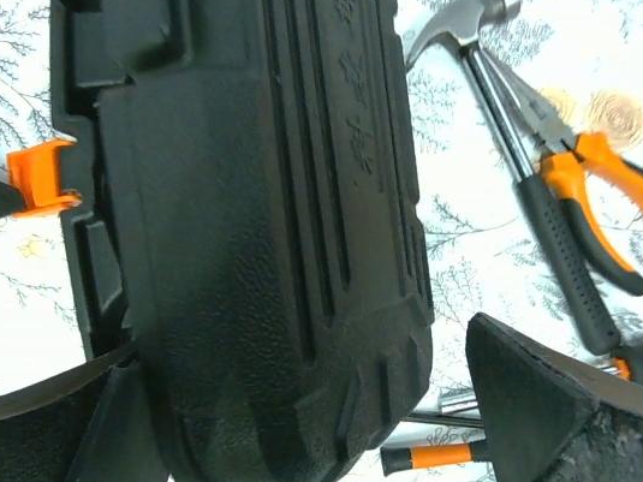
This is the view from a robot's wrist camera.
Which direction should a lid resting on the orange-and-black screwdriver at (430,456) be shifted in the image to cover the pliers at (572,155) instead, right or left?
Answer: right
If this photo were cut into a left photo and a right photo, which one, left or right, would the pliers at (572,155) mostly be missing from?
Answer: left
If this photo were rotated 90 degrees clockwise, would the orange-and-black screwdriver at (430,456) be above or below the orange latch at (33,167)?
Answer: below
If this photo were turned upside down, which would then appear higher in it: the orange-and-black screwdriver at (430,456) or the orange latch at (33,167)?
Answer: the orange-and-black screwdriver
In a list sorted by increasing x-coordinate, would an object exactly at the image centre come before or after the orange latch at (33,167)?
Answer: after
